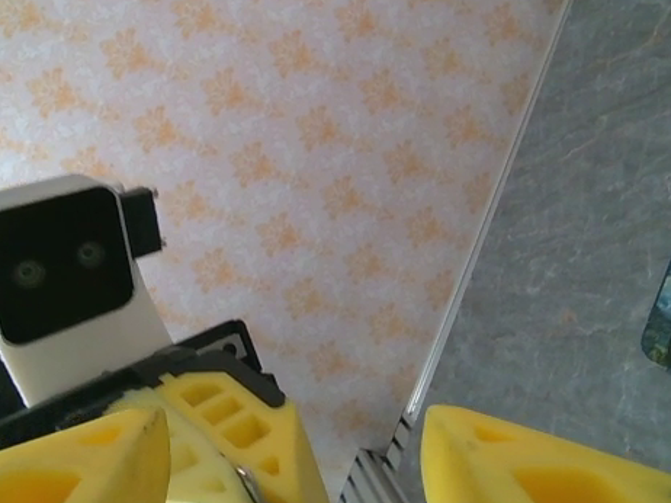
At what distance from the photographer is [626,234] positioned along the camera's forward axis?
0.500 metres

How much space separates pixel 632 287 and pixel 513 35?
1.369 feet

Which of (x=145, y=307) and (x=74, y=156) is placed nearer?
(x=145, y=307)

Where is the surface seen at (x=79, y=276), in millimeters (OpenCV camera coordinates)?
(-80, 8, 171)

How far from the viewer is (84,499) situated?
63 mm

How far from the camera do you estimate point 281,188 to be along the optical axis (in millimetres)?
712

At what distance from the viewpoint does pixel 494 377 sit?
60.2cm

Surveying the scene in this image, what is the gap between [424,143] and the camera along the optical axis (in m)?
0.751

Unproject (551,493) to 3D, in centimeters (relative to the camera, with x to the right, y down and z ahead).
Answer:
(2.7, 3.1, 7.6)

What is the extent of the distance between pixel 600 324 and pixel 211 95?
47.8cm

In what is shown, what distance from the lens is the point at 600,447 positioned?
46.5 centimetres

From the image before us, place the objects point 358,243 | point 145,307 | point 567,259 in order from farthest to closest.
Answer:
point 358,243 > point 567,259 > point 145,307

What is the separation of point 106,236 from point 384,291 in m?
0.624

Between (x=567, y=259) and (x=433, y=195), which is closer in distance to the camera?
(x=567, y=259)

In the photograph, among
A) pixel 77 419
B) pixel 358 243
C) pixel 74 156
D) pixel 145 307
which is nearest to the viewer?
pixel 77 419

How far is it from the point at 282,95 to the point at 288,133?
0.047 m

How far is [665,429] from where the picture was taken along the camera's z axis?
42.0cm

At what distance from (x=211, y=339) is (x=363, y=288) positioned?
0.569 meters

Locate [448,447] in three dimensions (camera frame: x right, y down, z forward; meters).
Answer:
(0.015, 0.027, 0.082)

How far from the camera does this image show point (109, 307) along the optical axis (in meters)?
0.180

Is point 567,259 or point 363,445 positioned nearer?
point 567,259

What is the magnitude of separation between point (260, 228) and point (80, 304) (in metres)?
0.544

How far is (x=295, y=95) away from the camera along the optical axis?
693mm
